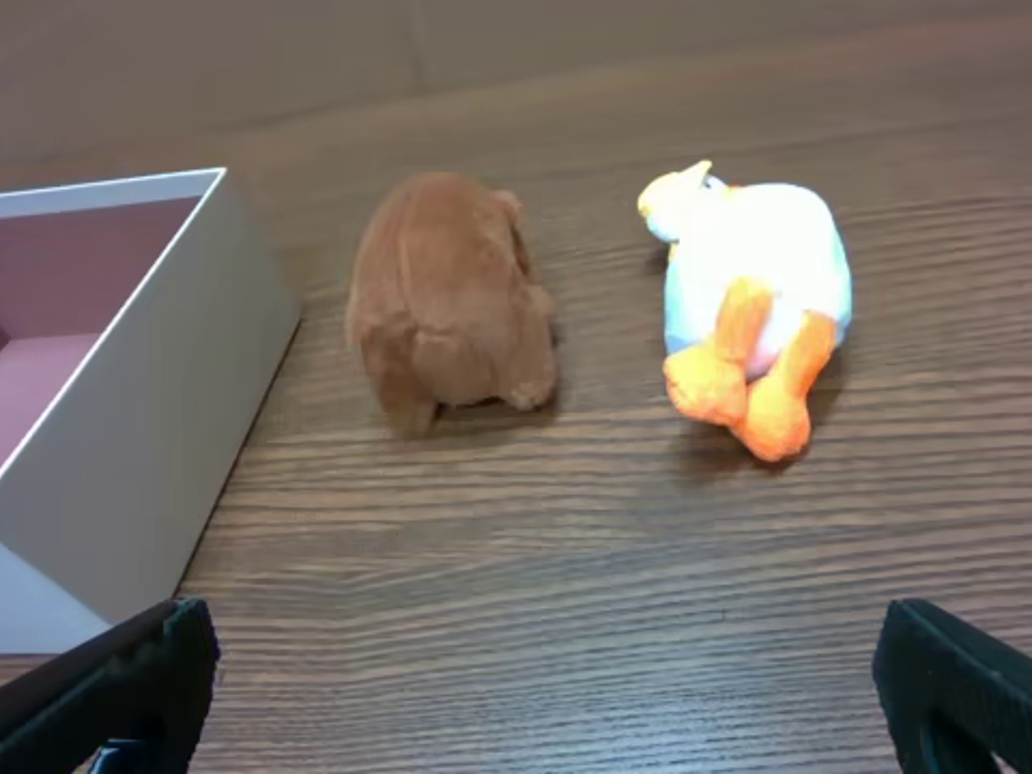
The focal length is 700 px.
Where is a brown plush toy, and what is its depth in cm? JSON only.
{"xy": [448, 312], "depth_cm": 26.9}
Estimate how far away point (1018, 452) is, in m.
0.259
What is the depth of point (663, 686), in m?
0.220
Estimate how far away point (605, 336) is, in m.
0.339
